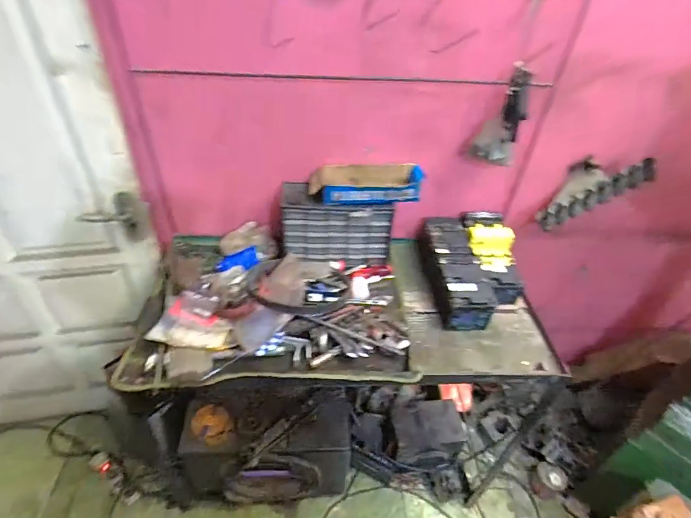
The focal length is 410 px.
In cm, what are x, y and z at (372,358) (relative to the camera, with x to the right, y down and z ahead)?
(6.2, 22.9, 95.1)

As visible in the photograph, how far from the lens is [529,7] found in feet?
2.843

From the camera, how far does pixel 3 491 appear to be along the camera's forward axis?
1345 mm

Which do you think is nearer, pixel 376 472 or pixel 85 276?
pixel 85 276

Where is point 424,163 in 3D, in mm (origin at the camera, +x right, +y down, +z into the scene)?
(210, -255, 1104)

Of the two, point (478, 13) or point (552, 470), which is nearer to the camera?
point (478, 13)

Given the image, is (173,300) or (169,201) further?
(169,201)

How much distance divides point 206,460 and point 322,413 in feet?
1.524

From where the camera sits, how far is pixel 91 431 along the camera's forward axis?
1.498 meters

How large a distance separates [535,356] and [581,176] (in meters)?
0.517

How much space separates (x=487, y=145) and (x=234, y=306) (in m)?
0.726

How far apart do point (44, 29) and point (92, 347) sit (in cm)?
97.4

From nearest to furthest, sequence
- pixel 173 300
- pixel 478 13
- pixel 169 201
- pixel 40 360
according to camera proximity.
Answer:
1. pixel 478 13
2. pixel 173 300
3. pixel 169 201
4. pixel 40 360

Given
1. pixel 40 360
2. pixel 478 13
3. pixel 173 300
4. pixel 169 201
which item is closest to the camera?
pixel 478 13

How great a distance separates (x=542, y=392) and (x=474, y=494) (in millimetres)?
433

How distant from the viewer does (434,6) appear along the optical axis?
87.8cm

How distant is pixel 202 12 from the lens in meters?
0.824

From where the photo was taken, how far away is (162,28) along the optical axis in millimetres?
832

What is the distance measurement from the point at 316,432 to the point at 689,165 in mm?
1346

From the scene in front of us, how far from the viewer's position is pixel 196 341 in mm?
929

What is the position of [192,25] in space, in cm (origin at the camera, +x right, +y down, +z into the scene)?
(-30.8, -47.1, 83.6)

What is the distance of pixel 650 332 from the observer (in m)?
1.532

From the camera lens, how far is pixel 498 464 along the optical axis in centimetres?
147.5
